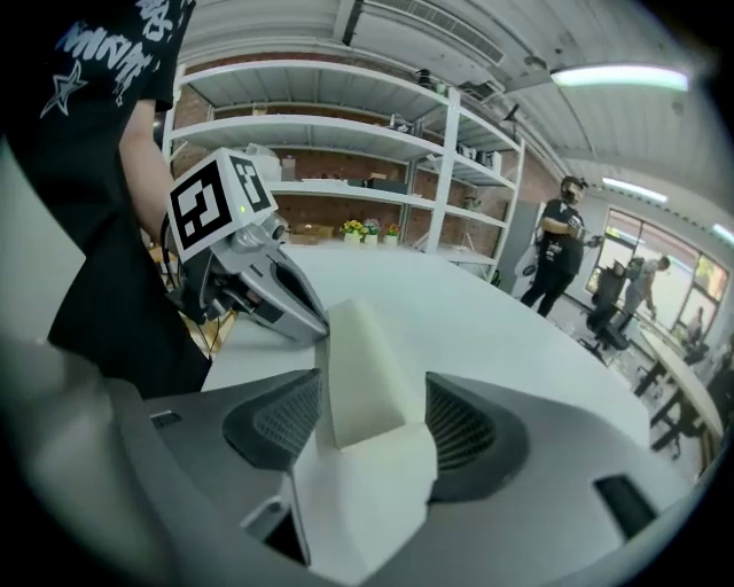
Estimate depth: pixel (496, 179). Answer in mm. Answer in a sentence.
The range from the camera to pixel (496, 179) is 1259 mm.

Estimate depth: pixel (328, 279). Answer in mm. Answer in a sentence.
The range from the camera to pixel (328, 279) is 372 mm.

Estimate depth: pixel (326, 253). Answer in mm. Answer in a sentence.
The range from the camera to pixel (326, 253) is 540 mm.

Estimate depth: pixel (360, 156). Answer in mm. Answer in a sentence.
The range from the camera to pixel (360, 156) is 1469 mm.

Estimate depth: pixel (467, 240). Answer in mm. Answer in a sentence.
The range from the camera to pixel (467, 240) is 2222 mm.

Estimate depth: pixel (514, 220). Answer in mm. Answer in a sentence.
The range from the camera to pixel (514, 220) is 2013 mm.

